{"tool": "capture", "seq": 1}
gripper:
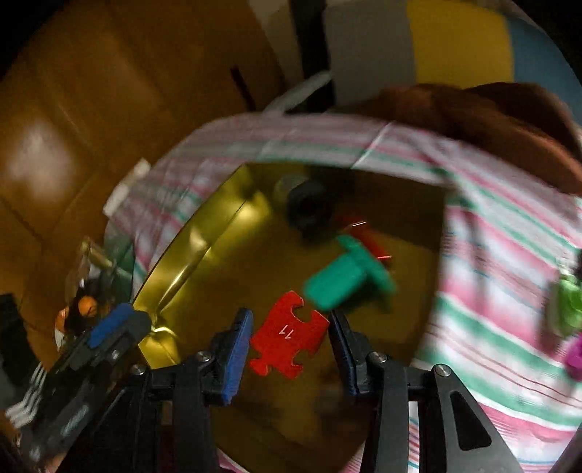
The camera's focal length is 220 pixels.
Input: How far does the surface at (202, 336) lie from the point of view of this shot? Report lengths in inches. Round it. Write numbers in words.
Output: Nine inches
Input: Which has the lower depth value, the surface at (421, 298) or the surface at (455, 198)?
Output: The surface at (421, 298)
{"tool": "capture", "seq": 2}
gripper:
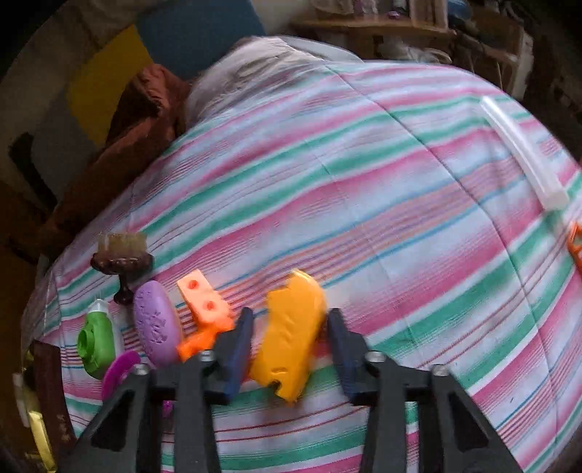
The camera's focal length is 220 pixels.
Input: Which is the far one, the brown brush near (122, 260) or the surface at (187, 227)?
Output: The surface at (187, 227)
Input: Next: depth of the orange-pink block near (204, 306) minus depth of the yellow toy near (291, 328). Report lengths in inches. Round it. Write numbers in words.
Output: One inch
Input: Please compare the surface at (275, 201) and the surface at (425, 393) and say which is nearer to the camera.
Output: The surface at (425, 393)
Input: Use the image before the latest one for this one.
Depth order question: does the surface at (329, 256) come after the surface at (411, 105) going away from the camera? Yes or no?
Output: No
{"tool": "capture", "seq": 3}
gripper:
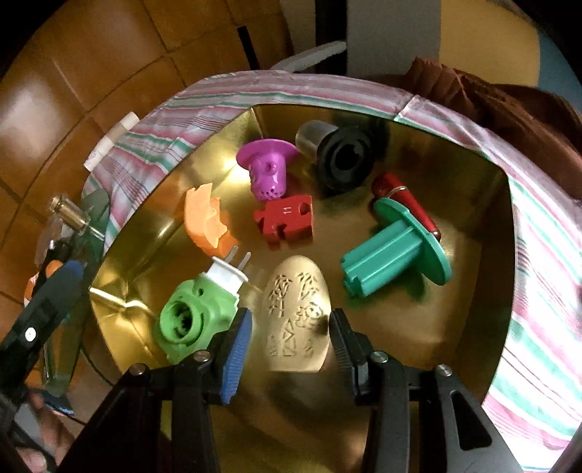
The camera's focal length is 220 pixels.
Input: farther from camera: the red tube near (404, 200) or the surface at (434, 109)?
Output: The surface at (434, 109)
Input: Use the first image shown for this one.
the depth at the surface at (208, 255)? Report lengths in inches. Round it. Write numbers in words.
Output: Twelve inches
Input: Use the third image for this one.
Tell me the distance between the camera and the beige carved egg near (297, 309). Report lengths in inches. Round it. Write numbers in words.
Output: Five inches
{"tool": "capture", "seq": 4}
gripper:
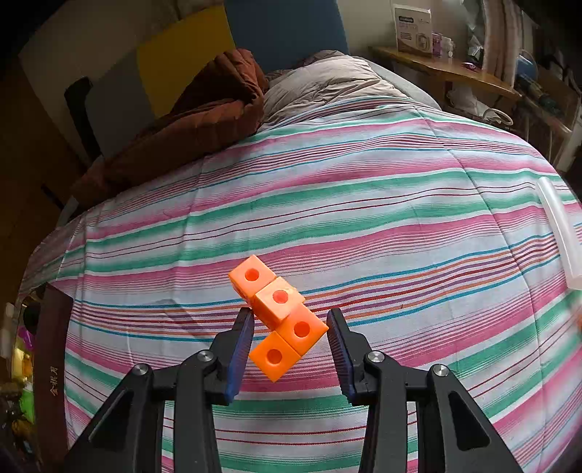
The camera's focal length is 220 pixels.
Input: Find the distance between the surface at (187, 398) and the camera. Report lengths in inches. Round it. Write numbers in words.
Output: Two inches
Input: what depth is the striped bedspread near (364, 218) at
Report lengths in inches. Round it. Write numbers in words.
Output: Seven inches
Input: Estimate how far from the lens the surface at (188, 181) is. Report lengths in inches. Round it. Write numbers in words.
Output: Eleven inches
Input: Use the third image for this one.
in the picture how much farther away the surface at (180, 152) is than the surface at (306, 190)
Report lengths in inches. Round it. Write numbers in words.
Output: Four inches
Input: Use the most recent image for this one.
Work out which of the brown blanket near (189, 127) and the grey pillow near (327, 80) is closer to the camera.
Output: The brown blanket
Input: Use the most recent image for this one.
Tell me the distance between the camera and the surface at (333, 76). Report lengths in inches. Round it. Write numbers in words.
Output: Fourteen inches
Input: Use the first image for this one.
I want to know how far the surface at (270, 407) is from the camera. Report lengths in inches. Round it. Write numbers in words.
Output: Seven inches
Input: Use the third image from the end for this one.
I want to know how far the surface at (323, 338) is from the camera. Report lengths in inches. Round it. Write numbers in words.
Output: Five inches
